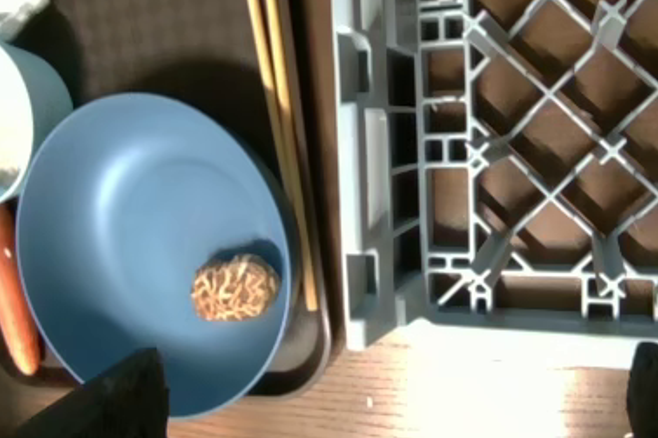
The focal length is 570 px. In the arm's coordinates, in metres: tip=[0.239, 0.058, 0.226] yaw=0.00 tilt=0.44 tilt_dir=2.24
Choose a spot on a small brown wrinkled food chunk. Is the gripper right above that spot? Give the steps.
Small brown wrinkled food chunk: pixel (235, 287)
Where the gripper would land: (520, 218)
Gap right in the picture ≈ -0.171 m
Gap up in the picture ≈ -0.050 m
Picture right, in the arm's axes = (cos(yaw), sin(yaw)) = (cos(0.00), sin(0.00)) = (1.000, 0.000)
Picture up, in the arm's axes = (-sin(yaw), cos(yaw)) = (0.000, 1.000)
Move = gap right · picture right + gap up · picture up = -0.171 · (1.000, 0.000) + (-0.050) · (0.000, 1.000) = (-0.171, -0.050) m
New position = tip + move = (0.239, 0.058) + (-0.171, -0.050) = (0.068, 0.008) m
Length of the move = √((-0.171)² + (-0.050)²) = 0.178 m
Lined up (within 0.02 m)? 0.178 ≥ 0.02, so no
